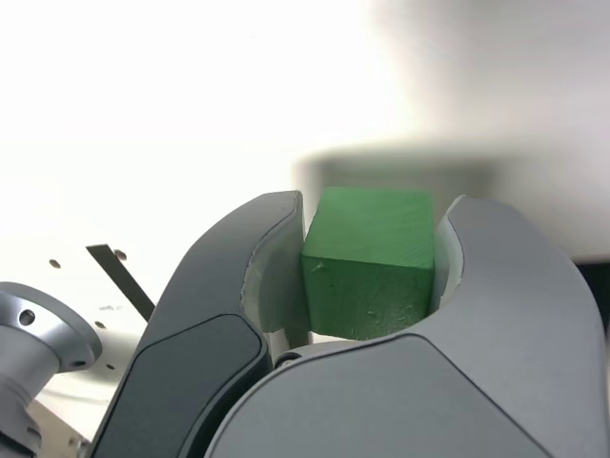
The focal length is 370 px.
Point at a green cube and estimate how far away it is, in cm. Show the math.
Location: (370, 261)
Opposite edges: (302, 264), (434, 264)
Size in the image = 434 − 302 = 132 px
True size ≈ 3.7 cm
Depth = focal length × true size ÷ size in the image = 370 × 3.7 ÷ 132 = 10.4 cm
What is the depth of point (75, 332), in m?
0.30
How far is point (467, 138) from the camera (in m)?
0.14
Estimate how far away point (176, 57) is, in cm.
14.9
